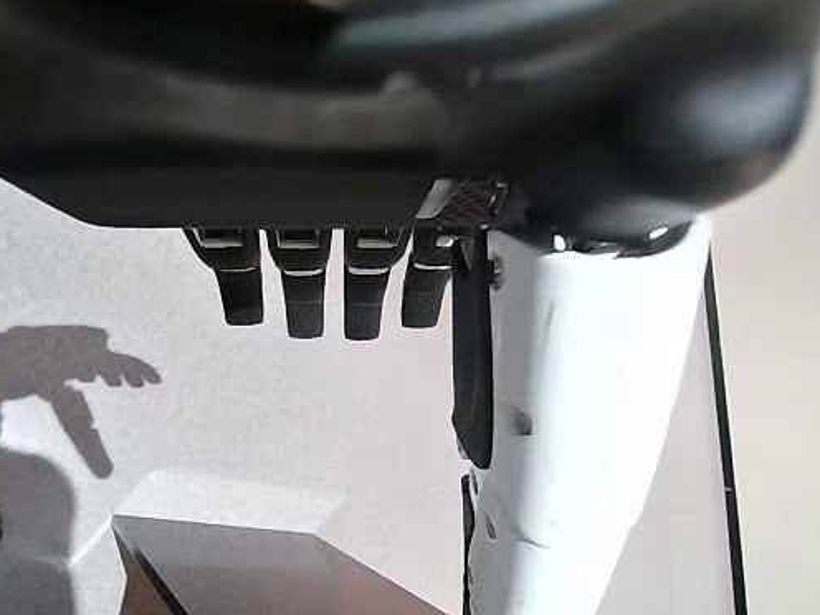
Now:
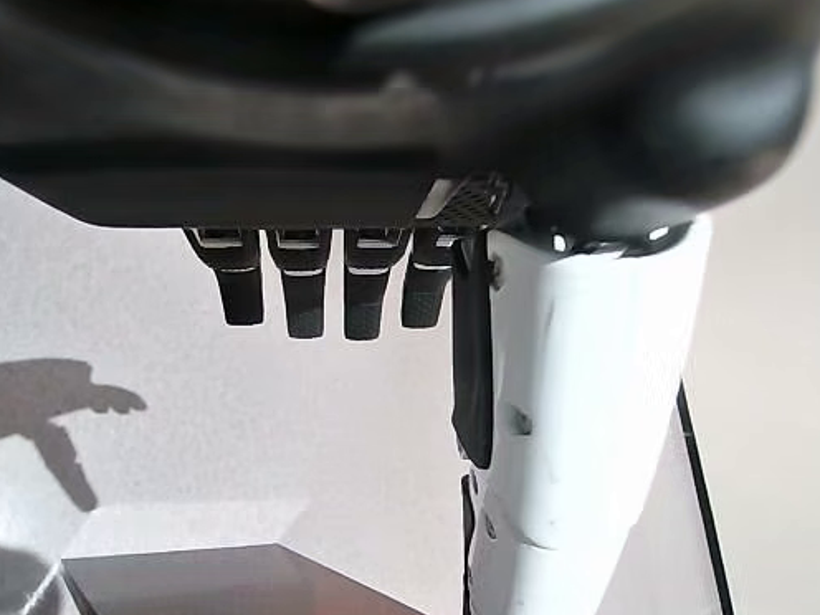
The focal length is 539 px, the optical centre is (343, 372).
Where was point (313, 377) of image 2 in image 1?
[365, 377]
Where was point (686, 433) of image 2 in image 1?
[727, 488]
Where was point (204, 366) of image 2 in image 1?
[265, 351]
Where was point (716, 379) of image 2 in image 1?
[767, 437]
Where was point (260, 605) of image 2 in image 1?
[303, 587]
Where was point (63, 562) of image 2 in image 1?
[115, 518]
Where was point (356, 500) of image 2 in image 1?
[391, 503]
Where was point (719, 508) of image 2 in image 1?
[752, 570]
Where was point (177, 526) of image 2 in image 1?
[222, 501]
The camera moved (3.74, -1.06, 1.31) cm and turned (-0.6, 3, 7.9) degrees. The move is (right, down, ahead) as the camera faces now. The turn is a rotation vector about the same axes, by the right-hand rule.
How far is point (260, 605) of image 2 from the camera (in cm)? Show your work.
Match in image 1: (303, 587)
Lens distortion: small
Corrected for the turn = (303, 587) rotated by (0.6, -3, -7.9) degrees = (304, 587)
Parallax in x = 304 − 260 = 44 px
Pixels from centre = 304 − 343 = -39 px
Depth = (focal length × move right − pixels from centre × move ahead) / parallax = (539 × 3.74 − (-39) × 1.31) / 44 = (2015.86 − (-51.09)) / 44 = 2066.95 / 44 = 47.0 cm
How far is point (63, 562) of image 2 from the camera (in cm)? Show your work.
Match in image 1: (115, 518)
Lens distortion: small
Corrected for the turn = (115, 518) rotated by (0.6, -3, -7.9) degrees = (104, 548)
Parallax in x = 104 − 63 = 41 px
Pixels from centre = 104 − 343 = -239 px
Depth = (focal length × move right − pixels from centre × move ahead) / parallax = (539 × 3.74 − (-239) × 1.31) / 41 = (2015.86 − (-313.09)) / 41 = 2328.95 / 41 = 56.8 cm
